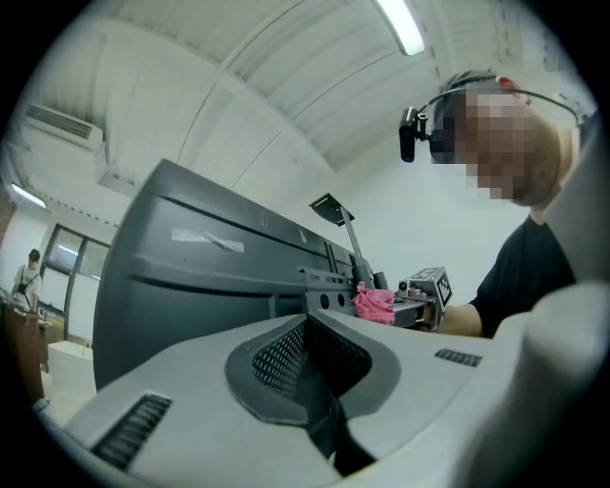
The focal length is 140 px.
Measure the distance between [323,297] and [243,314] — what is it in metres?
0.150

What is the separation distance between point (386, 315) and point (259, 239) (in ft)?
0.934

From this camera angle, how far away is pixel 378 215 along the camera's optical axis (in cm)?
115.2

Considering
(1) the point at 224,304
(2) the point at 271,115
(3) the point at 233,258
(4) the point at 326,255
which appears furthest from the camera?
(2) the point at 271,115

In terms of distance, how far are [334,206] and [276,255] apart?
0.409 m

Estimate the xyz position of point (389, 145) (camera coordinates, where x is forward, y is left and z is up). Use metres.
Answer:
(1.181, -0.851, 1.001)

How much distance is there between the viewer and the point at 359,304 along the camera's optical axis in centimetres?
20.9

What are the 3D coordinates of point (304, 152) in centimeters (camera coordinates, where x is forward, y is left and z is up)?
(132.7, 1.5, 92.2)

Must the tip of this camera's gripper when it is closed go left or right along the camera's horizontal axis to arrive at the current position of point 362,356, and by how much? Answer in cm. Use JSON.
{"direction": "right", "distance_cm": 1.8}

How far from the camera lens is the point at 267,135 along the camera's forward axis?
1216 mm

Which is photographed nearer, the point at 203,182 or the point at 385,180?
the point at 203,182

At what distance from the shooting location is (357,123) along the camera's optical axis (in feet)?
3.903

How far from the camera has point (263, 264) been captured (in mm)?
295

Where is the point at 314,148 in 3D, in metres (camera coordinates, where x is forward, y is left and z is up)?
(1.304, -0.082, 0.966)

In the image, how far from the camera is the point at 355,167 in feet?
4.592

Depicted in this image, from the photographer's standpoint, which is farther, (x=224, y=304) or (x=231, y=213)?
(x=231, y=213)

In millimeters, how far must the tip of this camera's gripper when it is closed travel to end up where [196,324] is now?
175

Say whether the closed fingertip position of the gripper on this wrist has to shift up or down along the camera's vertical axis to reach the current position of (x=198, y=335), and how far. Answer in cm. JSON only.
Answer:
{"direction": "down", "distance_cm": 7.2}

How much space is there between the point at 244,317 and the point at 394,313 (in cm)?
23.2

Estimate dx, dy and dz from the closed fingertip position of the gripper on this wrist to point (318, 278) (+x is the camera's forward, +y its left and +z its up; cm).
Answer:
(16.7, -1.7, -1.7)

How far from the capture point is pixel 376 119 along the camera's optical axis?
3.747ft

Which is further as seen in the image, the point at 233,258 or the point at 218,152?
the point at 218,152

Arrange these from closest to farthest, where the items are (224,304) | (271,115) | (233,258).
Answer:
(224,304) → (233,258) → (271,115)

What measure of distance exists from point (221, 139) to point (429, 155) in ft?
6.423

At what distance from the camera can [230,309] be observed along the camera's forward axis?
0.662 feet

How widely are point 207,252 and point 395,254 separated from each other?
116.7 centimetres

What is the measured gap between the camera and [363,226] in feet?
4.028
